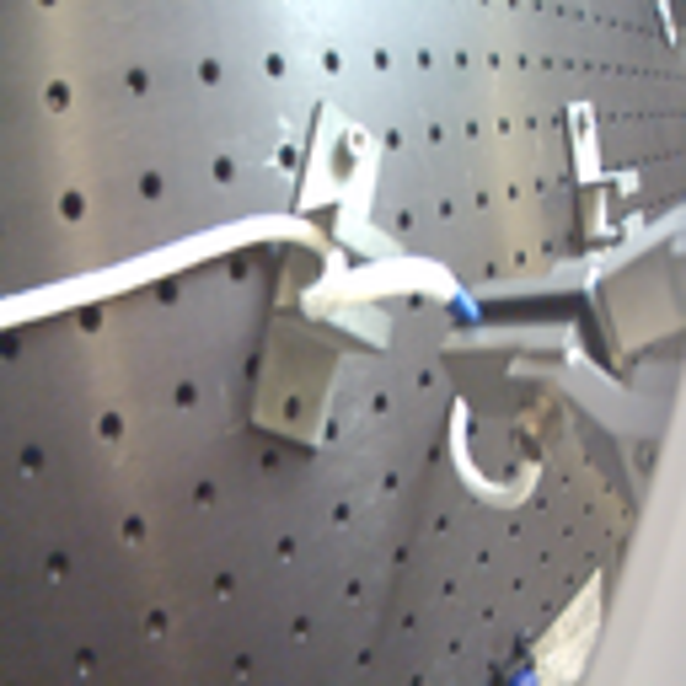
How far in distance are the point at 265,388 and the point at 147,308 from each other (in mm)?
44

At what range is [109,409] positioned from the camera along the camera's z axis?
15.5 centimetres

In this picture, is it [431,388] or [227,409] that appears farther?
[431,388]

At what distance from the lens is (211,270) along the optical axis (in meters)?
0.174

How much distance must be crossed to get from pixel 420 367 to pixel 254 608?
98 mm

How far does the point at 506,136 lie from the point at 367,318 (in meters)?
0.132

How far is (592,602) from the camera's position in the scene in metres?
0.567

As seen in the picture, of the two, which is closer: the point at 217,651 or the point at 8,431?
the point at 8,431

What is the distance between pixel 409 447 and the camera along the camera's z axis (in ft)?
0.743

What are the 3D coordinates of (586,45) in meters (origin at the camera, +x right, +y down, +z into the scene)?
(0.150, -0.142, 0.313)

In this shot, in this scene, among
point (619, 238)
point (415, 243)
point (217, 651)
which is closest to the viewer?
point (217, 651)

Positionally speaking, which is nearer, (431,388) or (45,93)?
(45,93)

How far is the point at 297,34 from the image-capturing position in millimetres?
190

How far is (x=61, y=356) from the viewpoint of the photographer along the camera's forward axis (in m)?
0.146

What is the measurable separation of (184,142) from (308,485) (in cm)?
9.7

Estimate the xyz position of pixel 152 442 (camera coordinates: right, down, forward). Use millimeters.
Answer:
(-59, 22, 163)

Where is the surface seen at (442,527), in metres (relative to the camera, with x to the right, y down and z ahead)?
(0.042, 0.060, 0.243)

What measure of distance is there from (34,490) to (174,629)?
0.056m

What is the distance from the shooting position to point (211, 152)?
0.566 feet

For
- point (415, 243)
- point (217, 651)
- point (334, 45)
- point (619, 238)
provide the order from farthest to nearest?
point (619, 238) > point (415, 243) > point (334, 45) > point (217, 651)

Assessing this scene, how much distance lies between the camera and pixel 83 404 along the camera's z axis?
15.0 centimetres

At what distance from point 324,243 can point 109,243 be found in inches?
2.61

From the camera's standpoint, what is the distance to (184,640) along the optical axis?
169 millimetres
